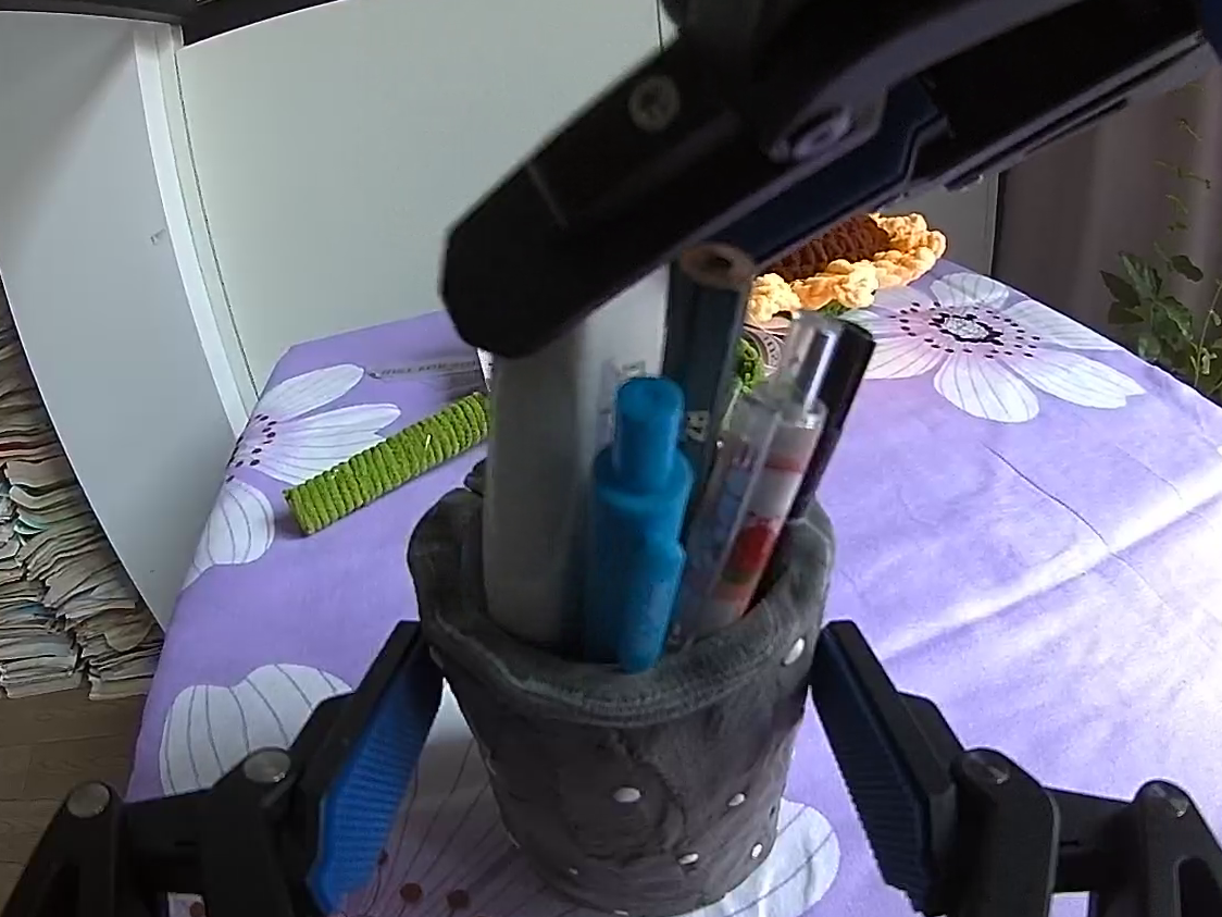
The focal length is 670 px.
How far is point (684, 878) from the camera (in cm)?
11.4
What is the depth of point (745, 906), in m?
0.13
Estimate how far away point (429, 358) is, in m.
0.43
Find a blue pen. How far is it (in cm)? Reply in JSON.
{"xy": [644, 481], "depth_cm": 7.2}
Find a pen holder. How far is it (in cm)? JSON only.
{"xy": [638, 790], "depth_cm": 9.0}
